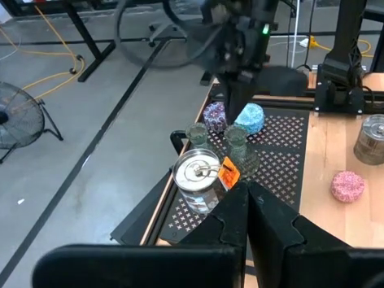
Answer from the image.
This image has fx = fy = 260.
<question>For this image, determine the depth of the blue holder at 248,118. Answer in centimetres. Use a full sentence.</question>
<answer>The blue holder at 248,118 sits 51.4 cm from the camera.</answer>
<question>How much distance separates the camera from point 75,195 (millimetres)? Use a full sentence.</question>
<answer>Measured from the camera, point 75,195 is 1832 mm away.</answer>
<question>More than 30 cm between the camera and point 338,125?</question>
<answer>yep</answer>
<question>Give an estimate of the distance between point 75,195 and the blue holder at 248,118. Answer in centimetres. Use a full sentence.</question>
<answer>Going straight from point 75,195 to the blue holder at 248,118 covers 163.2 cm.</answer>
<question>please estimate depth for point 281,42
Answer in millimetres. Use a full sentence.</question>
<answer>In this image, the depth of point 281,42 is roughly 2499 mm.</answer>
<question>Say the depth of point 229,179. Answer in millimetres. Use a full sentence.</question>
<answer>Seen from the camera, point 229,179 lies at a depth of 409 mm.</answer>
